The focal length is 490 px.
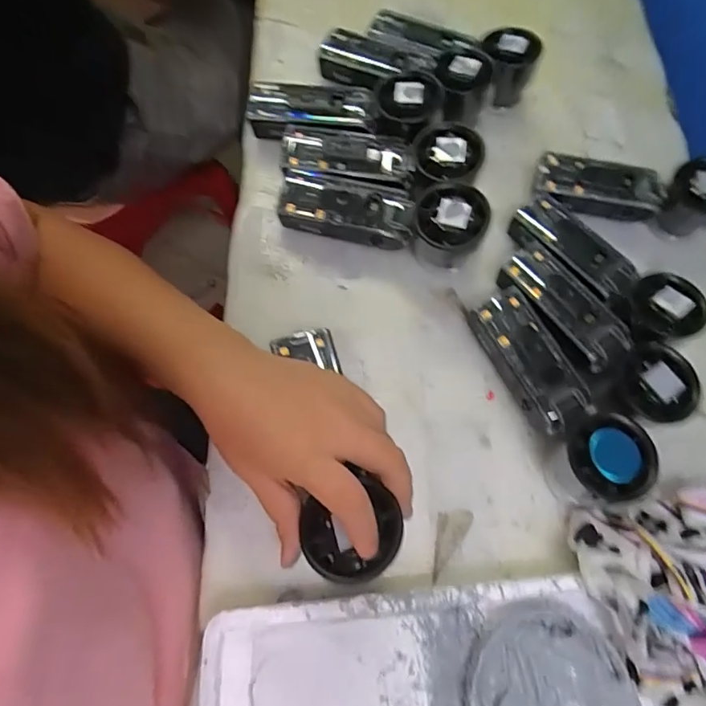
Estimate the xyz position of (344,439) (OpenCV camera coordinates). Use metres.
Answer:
(-0.003, 0.048, 0.279)

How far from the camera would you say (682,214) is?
1.345ft

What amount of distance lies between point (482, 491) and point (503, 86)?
14.36 inches

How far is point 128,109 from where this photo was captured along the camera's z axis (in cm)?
66.1

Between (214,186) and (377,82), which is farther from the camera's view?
(214,186)

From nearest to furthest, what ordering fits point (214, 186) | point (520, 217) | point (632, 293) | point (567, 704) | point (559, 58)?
point (567, 704), point (632, 293), point (520, 217), point (559, 58), point (214, 186)

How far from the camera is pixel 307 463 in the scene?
0.888 feet

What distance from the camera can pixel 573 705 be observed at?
0.918ft

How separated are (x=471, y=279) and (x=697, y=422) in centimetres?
21.2

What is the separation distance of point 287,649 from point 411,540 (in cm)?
9.7

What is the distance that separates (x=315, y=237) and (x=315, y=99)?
12.4cm

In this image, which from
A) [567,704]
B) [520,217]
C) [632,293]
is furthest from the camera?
[520,217]

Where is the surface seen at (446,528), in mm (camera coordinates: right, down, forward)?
(66, 120, 337)

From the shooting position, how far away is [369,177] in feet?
1.304

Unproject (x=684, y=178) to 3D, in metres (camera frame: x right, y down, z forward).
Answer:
(0.290, -0.152, 0.397)

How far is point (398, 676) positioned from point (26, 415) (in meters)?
0.244

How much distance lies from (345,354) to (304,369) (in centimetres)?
7.3

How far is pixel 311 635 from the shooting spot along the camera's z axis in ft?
0.977

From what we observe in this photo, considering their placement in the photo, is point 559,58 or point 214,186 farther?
point 214,186

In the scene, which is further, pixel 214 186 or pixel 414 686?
pixel 214 186

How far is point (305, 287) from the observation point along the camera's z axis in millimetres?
399

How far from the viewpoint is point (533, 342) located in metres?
0.347

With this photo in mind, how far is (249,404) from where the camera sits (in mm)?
290
